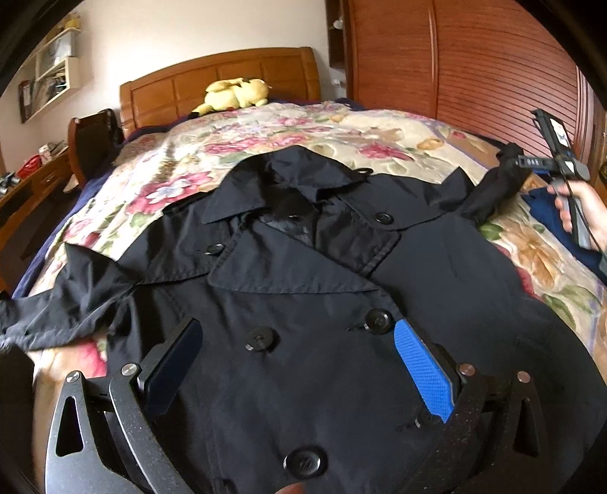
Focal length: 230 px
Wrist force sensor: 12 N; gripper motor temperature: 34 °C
Query: Estimate how far from the lens the floral bedspread seen at x=265, y=137 is. Answer in a sentence.
Result: The distance from the camera to the floral bedspread seen at x=265, y=137 is 28.6 inches.
Query: Is the separation between the yellow plush toy seen at x=235, y=95 and the camera under 100 inches?
Result: Yep
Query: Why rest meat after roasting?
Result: To let the juices redistribute
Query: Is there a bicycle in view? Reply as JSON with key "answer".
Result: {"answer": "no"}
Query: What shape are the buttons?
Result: Round
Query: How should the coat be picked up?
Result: Gently, by the shoulders or collar
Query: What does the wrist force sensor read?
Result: The wrist force sensor reads 12 N.
Query: Which one is more distant from the lens: the black double-breasted coat seen at x=311, y=274 or the surface at x=468, y=201? Answer in a sentence.
Result: In terms of distance to the camera, between the black double-breasted coat seen at x=311, y=274 and the surface at x=468, y=201 the larger belongs to the surface at x=468, y=201.
Query: the depth at the wooden headboard seen at x=223, y=76? Answer in a sentence.
Result: The image puts the wooden headboard seen at x=223, y=76 at a depth of 45.9 inches.
